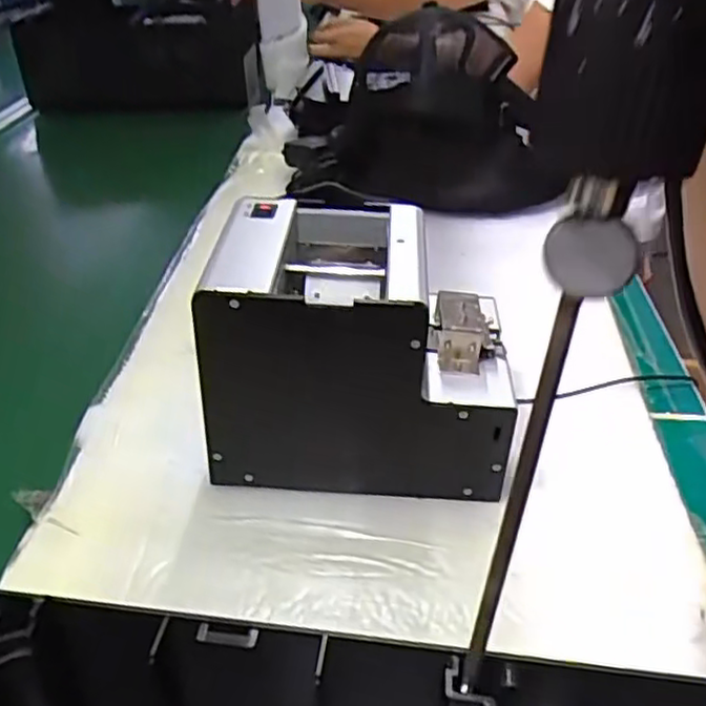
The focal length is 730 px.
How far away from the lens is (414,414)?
1.378 feet

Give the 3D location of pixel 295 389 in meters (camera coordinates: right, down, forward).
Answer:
(-0.032, 0.021, 0.416)

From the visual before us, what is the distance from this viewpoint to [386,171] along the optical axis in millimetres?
768

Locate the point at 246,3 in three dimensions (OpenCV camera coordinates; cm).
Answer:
(-17.3, -56.8, 119.5)

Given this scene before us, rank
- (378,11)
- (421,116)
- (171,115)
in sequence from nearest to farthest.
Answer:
1. (421,116)
2. (171,115)
3. (378,11)

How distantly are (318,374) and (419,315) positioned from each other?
68 mm

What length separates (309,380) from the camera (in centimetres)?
41.1

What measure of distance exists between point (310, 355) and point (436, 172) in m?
0.434

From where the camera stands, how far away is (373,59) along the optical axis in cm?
102.0

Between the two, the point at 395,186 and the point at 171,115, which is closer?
the point at 395,186

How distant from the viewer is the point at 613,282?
0.507 ft

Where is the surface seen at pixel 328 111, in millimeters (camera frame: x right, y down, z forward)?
(-31, -306, 932)

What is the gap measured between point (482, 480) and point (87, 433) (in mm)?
268

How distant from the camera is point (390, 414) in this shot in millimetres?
422

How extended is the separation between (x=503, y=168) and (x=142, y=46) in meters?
0.729

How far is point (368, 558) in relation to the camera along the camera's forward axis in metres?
0.417

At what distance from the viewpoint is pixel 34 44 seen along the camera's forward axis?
1169mm

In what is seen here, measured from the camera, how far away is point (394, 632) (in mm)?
377

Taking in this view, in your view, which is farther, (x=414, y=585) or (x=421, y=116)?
(x=421, y=116)

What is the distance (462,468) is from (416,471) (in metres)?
0.028

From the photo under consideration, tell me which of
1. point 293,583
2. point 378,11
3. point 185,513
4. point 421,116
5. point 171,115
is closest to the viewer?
point 293,583

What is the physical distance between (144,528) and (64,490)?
0.061 metres

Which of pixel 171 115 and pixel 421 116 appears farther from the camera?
pixel 171 115
